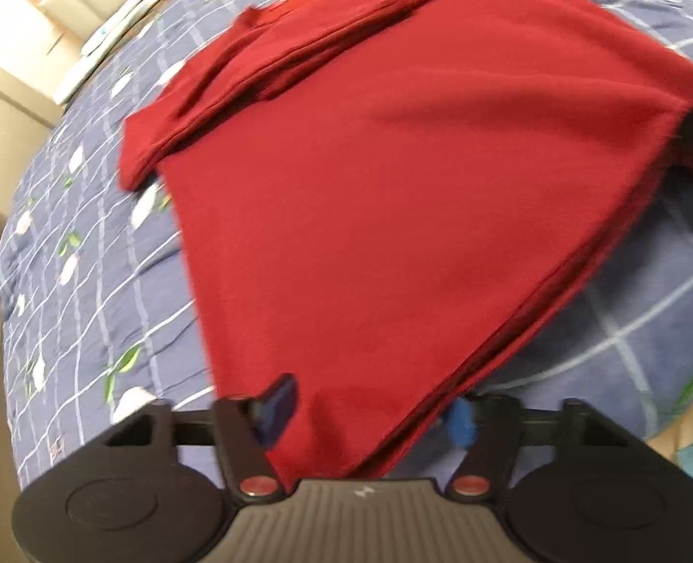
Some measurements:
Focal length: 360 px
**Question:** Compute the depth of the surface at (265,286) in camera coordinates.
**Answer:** The surface at (265,286) lies at roughly 205 mm from the camera.

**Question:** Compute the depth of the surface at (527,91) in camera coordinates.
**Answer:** The surface at (527,91) lies at roughly 151 mm from the camera.

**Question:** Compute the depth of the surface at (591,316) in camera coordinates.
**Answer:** The surface at (591,316) lies at roughly 138 mm from the camera.

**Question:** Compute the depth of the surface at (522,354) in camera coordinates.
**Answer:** The surface at (522,354) lies at roughly 148 mm from the camera.

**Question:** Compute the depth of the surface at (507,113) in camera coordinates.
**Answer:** The surface at (507,113) lies at roughly 159 mm from the camera.

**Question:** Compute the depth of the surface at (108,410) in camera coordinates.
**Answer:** The surface at (108,410) lies at roughly 256 mm from the camera.

